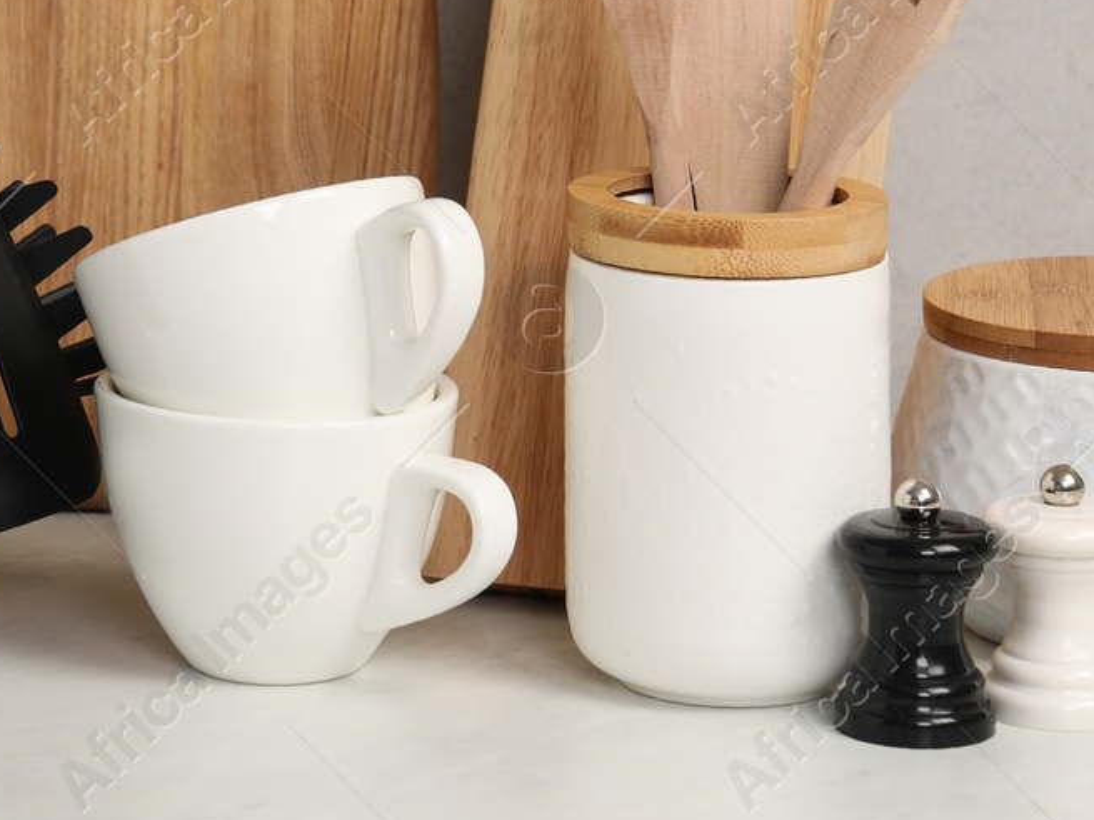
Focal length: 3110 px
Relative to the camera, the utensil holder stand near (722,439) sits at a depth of 77.5 cm.
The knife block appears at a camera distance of 88.0 cm.
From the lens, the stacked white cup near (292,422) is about 77.8 cm away.
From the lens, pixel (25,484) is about 80.2 cm away.
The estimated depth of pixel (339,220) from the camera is 77.3 cm.
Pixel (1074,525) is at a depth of 78.0 cm.
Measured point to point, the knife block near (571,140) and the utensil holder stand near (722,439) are 12.9 cm apart.
